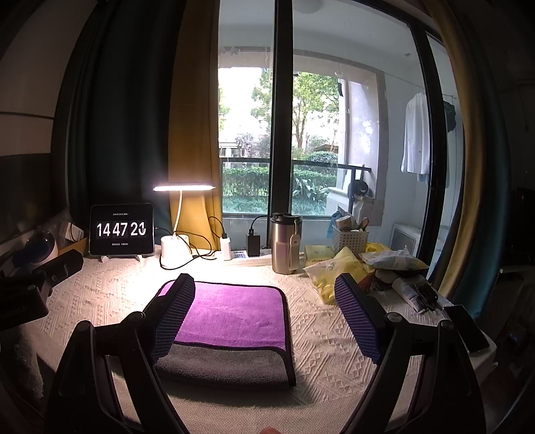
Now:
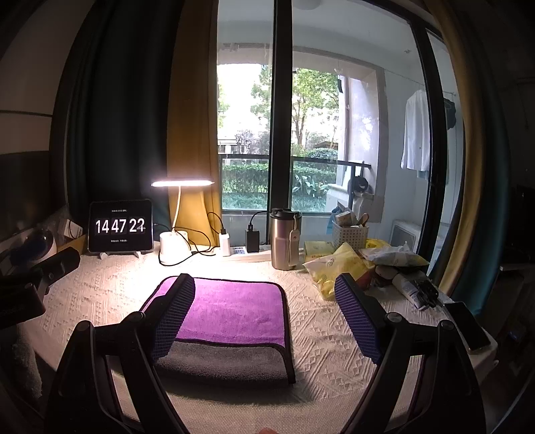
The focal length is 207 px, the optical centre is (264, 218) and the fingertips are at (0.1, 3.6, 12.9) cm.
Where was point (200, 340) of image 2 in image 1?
[201, 344]
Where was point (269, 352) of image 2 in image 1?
[270, 355]
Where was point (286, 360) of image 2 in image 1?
[286, 363]
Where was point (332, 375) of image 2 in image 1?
[332, 378]
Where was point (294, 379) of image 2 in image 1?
[294, 382]
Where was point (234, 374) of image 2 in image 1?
[235, 377]
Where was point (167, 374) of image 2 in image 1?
[169, 377]
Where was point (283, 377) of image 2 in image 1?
[284, 379]
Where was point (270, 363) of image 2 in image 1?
[271, 366]
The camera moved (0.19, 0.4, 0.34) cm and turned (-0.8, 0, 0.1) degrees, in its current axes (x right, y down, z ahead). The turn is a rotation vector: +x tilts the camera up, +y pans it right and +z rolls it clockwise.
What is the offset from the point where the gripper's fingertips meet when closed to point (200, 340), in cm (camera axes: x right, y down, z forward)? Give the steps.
Same point in image 1: (201, 344)
Lens distortion: too large to triangulate
Estimated depth ~ 28.3 cm
Right of the camera ~ -10.6 cm
Down from the camera ~ 20.1 cm
Offset = (right, down, depth) - fingertips = (-10.6, 20.1, 28.3) - (0.1, 3.6, 12.9) = (-10.7, 16.5, 15.4) cm
Is that point where the fingertips would close? no
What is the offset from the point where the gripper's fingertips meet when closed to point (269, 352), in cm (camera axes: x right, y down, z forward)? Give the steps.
Same point in image 1: (270, 355)
Lens distortion: too large to triangulate
Estimated depth ~ 27.1 cm
Right of the camera ~ 0.8 cm
Down from the camera ~ 20.7 cm
Offset = (right, down, depth) - fingertips = (0.8, 20.7, 27.1) - (0.1, 3.6, 12.9) = (0.7, 17.1, 14.2) cm
Is that point where the fingertips would close? no
